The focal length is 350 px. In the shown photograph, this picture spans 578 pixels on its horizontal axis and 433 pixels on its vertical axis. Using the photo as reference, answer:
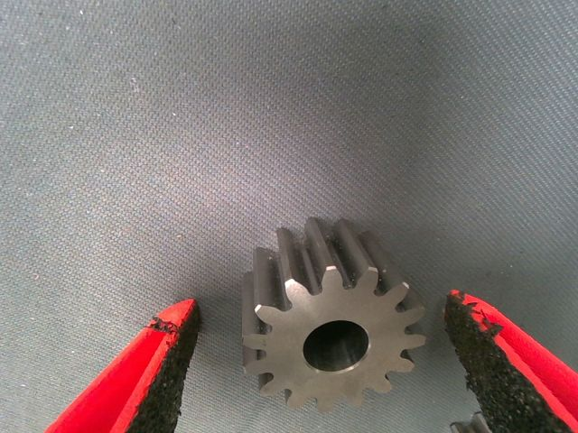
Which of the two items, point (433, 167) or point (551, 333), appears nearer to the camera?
point (433, 167)

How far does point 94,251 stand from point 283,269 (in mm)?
50

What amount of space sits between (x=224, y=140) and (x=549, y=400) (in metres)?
0.081

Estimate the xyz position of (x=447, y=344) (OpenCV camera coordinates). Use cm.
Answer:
(4.9, 4.3, 11.1)

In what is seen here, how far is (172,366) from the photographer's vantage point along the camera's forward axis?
77mm

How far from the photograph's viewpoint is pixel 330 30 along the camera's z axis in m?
0.074

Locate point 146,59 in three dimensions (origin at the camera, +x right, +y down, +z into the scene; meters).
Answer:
(-0.031, -0.032, 0.073)

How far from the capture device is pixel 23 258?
8.7cm

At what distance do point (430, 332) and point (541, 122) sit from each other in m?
0.067

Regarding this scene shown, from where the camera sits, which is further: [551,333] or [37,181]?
[551,333]

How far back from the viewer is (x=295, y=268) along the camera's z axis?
7.6 cm

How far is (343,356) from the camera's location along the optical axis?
0.084 metres

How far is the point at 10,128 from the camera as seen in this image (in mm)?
76

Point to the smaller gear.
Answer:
(330, 329)

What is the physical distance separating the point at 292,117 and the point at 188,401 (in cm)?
9.3

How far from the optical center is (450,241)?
0.096m

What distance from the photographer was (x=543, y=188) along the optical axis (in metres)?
0.093

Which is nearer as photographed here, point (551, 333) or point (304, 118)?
point (304, 118)
